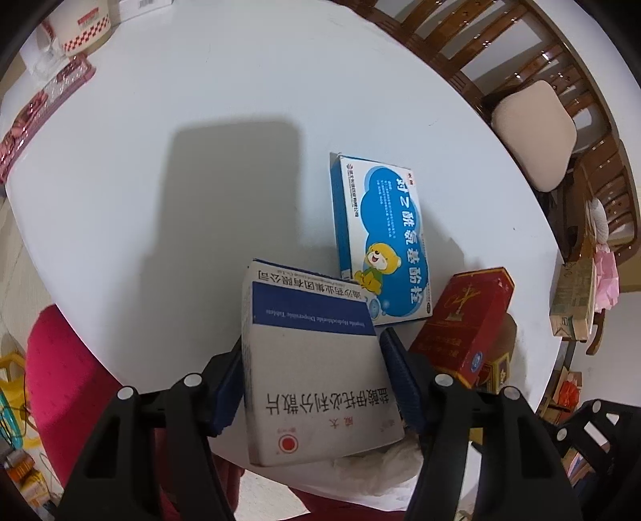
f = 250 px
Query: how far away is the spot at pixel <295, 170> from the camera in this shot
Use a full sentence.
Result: The image puts the spot at pixel <295, 170> at a depth of 16.0 centimeters.
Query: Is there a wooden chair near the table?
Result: Yes, there is a wooden chair beside the table.
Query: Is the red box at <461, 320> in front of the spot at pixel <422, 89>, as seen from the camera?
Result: Yes
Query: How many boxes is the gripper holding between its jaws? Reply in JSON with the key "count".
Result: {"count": 1}
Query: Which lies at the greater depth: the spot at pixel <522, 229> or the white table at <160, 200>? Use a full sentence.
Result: Of the spot at pixel <522, 229> and the white table at <160, 200>, the more remote from the camera is the spot at pixel <522, 229>.
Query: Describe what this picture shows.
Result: A black gripper holds a white and dark blue box over a white table, with a blue and white cartoon-bear box and a red box nearby and chairs around the table.
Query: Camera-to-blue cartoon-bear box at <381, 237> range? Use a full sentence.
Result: In camera coordinates, the blue cartoon-bear box at <381, 237> has a depth of 15.0 centimeters.
